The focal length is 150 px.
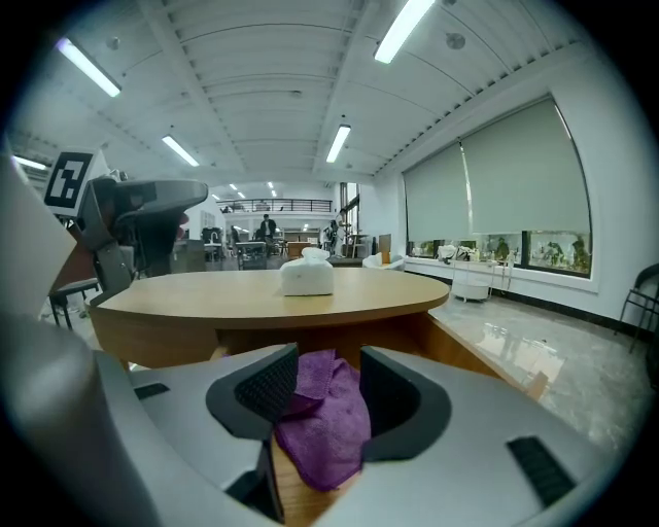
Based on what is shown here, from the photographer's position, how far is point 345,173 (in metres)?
4.17

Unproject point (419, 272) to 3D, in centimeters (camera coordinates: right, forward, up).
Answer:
(187.5, 297.4, -8.6)

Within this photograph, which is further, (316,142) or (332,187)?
(332,187)

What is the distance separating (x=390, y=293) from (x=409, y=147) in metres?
3.98

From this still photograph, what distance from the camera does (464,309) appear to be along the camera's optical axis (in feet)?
3.99

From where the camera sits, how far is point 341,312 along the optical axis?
0.598 feet

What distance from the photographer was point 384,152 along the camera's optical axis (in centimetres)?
309.8

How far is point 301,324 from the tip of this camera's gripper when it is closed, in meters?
0.07

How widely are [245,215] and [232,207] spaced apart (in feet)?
1.98

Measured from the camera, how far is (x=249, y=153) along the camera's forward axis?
293.2cm

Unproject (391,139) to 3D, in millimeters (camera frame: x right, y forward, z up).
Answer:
(1303, 2576, 2706)

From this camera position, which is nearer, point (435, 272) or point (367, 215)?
point (435, 272)

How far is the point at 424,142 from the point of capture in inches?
88.90

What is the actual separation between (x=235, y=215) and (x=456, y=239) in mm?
6270

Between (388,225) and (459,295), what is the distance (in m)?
2.94

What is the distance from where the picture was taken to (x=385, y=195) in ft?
13.09

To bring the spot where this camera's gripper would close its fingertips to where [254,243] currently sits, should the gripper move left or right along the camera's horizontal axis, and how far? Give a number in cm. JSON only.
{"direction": "left", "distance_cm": 192.3}

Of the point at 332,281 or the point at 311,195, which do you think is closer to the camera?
the point at 332,281

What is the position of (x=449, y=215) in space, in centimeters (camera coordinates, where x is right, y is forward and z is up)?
(222.3, 238.1, 97.7)

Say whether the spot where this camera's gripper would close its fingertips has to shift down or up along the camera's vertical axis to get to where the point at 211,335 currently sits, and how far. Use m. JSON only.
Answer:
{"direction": "down", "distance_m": 0.033}

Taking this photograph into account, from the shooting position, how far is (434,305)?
21.5cm

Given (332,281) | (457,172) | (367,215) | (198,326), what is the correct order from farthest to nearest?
(367,215), (457,172), (332,281), (198,326)

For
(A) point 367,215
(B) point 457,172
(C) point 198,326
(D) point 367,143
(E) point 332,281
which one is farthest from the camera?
(A) point 367,215

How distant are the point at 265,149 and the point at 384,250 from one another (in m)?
4.00

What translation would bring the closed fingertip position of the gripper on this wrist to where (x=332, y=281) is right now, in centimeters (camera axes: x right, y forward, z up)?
(1.1, 15.5, 3.0)

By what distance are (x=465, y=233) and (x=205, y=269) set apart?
14.445ft

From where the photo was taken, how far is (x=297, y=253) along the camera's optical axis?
4.01 m
